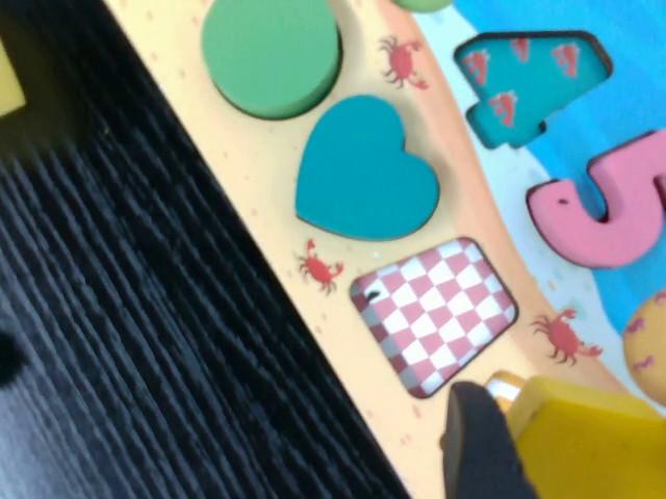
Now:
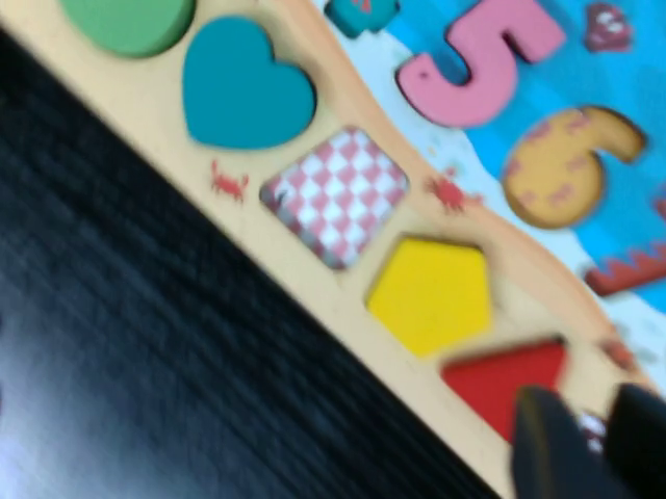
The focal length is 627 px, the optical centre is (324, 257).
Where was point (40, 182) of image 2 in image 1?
[118, 221]
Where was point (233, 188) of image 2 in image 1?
[323, 275]
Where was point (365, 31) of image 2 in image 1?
[504, 145]
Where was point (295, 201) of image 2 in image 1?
[385, 304]
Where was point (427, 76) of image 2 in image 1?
[565, 204]
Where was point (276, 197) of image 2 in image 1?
[366, 295]
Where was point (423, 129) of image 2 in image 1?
[546, 259]
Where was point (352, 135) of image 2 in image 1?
[464, 248]
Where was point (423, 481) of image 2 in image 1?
out of view
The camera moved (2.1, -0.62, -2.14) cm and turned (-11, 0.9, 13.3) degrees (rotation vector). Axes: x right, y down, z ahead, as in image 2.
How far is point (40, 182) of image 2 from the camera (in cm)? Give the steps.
In image 1: (118, 221)
Lens distortion: small
Without the rotation = (118, 221) rotated by (11, -0.9, -13.3) degrees = (85, 150)
Disparity in x = 85 − 40 = 45 px
Pixels from centre = 85 − 324 = -239 px
Depth = (focal length × move right − pixels from centre × move ahead) / disparity = (627 × 2.1 − (-239) × (-2.14)) / 45 = (1316.7 − 511.46) / 45 = 805.24 / 45 = 17.9 cm
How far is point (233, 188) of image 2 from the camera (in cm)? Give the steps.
In image 1: (323, 275)
Lens distortion: small
Without the rotation = (323, 275) rotated by (11, -0.9, -13.3) degrees = (303, 156)
Disparity in x = 303 − 233 = 70 px
Pixels from centre = 303 − 324 = -21 px
Depth = (focal length × move right − pixels from centre × move ahead) / disparity = (627 × 2.1 − (-21) × (-2.14)) / 70 = (1316.7 − 44.94) / 70 = 1271.76 / 70 = 18.2 cm
